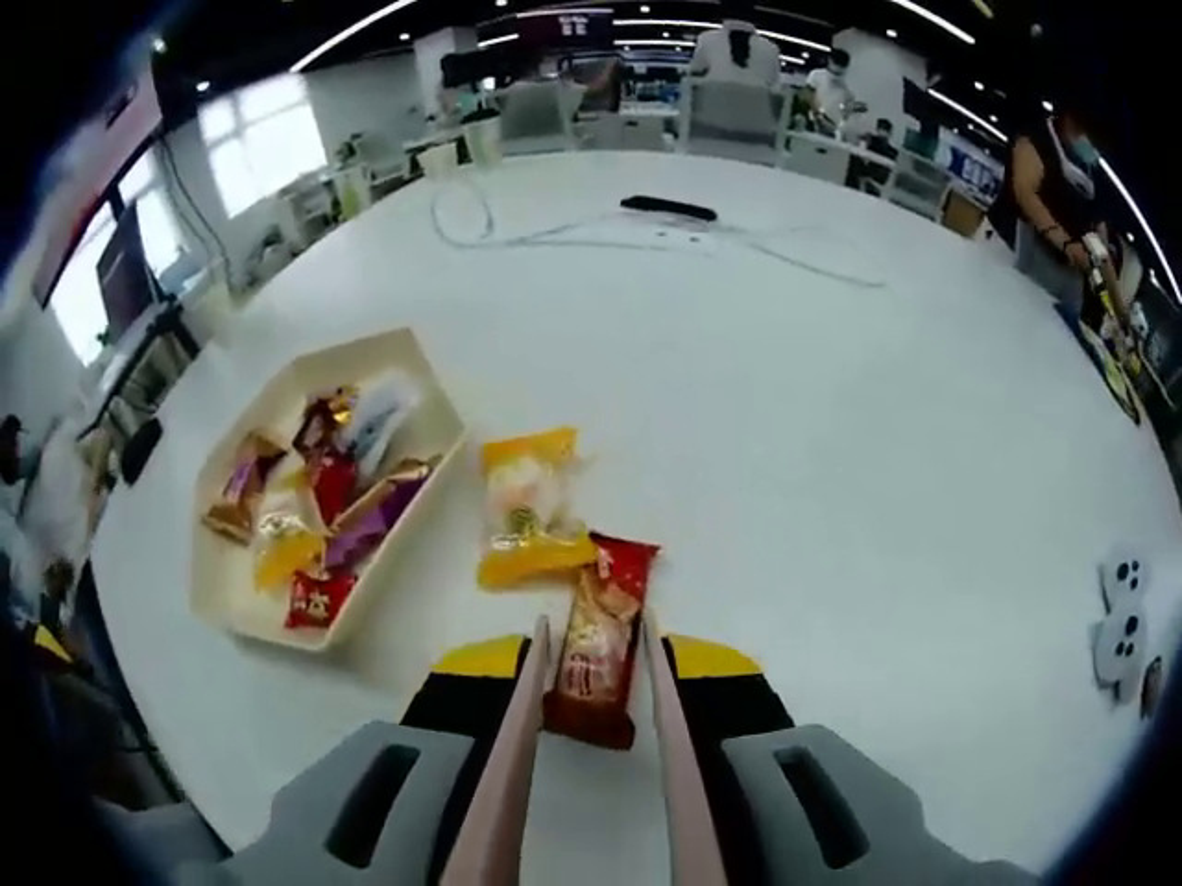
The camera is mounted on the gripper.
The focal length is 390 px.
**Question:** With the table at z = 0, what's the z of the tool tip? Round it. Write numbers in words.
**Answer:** two centimetres

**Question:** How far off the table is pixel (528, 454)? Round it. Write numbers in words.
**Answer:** two centimetres

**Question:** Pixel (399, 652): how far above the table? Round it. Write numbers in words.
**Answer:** zero centimetres

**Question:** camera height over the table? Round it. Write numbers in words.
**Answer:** sixteen centimetres

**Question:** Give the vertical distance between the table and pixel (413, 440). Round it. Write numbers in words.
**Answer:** two centimetres

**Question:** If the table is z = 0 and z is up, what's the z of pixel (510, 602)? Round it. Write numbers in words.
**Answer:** zero centimetres

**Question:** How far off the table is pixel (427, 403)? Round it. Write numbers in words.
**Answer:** three centimetres

